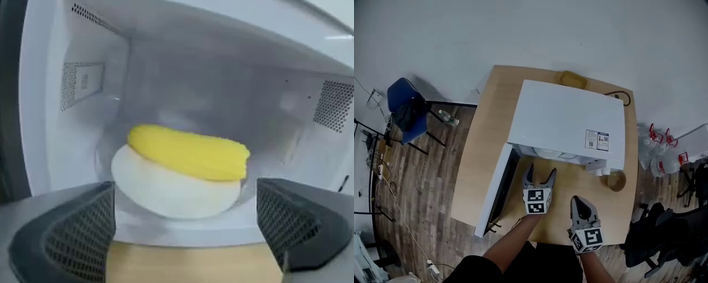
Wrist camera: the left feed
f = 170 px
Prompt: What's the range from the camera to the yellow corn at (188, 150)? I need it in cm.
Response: 18.6 centimetres, roughly.

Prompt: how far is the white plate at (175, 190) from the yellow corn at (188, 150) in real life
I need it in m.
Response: Roughly 0.043 metres.

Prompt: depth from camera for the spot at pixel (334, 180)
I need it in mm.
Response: It's 157 millimetres away.

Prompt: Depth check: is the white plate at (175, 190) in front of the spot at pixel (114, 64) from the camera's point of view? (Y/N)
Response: Y.

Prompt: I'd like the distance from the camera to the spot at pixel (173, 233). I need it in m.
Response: Approximately 0.161 metres.

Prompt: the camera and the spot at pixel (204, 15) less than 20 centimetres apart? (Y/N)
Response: Y.

